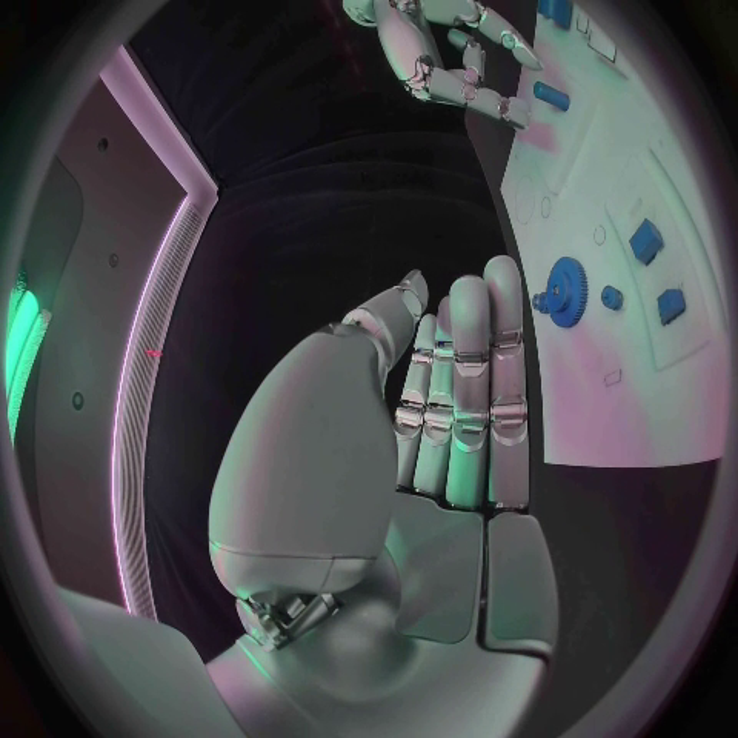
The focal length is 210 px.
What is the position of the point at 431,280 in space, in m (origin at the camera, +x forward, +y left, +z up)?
(0.622, -0.187, 0.224)

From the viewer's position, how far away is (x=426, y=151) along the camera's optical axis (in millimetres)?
747

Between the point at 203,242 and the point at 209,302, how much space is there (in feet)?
1.583

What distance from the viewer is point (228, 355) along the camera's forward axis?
0.740 meters

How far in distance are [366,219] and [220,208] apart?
1.110 m

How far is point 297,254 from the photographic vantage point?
75.7 cm

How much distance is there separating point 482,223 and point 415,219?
0.246 metres

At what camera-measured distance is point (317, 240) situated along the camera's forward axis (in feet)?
2.458

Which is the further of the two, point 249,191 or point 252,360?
point 249,191

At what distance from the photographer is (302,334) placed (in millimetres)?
677

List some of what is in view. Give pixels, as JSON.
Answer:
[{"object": "gear", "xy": [565, 291]}]

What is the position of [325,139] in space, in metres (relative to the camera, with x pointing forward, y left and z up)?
(0.898, 0.265, 1.048)

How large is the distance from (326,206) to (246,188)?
72.2 centimetres

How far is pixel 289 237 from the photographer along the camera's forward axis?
0.789 metres

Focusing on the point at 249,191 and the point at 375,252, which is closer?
the point at 375,252

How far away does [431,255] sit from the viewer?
639 millimetres

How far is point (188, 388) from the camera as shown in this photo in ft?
2.505
